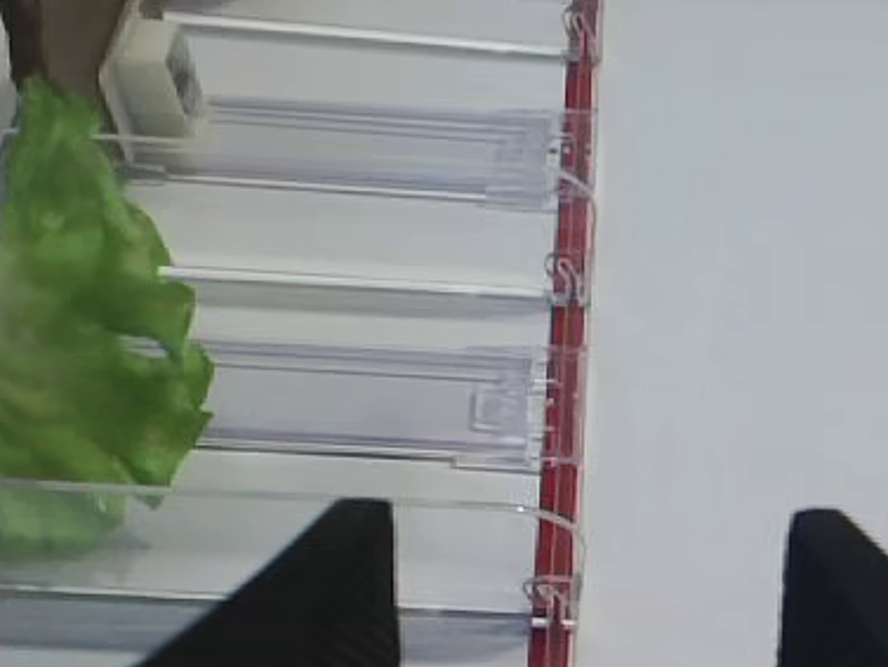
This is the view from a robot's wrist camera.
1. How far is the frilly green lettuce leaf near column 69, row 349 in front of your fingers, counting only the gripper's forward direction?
5.6 in
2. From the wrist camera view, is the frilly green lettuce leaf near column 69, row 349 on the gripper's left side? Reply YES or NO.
YES
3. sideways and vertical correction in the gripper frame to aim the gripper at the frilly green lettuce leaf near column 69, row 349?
4.8 in left, 1.4 in down
